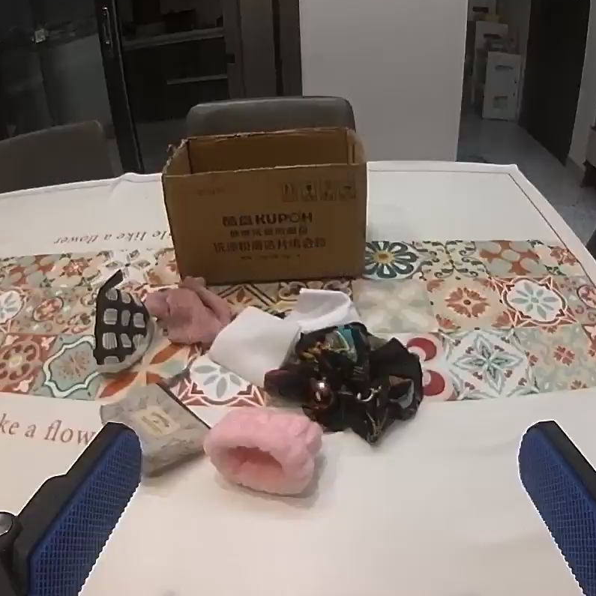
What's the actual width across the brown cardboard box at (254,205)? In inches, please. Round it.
9 inches
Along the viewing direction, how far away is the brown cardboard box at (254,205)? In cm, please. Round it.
50 centimetres
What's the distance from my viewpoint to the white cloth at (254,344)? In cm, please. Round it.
46 centimetres
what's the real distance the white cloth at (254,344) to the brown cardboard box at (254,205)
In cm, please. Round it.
16 centimetres
